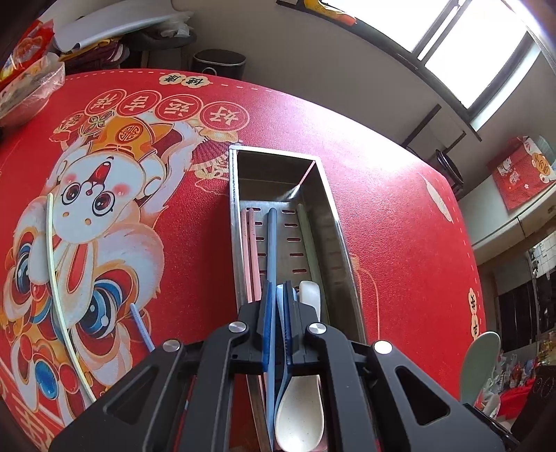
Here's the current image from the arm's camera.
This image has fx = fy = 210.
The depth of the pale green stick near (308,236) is 21.2 centimetres.
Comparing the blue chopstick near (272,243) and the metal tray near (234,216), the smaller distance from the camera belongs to the metal tray.
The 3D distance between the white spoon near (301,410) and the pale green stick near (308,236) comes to 15.9 centimetres.
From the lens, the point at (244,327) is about 7.8 centimetres away.
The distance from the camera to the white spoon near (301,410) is 11.4 centimetres.
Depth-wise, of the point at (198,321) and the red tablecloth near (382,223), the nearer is the point at (198,321).
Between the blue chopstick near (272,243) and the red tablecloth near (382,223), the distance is 16.6 centimetres.
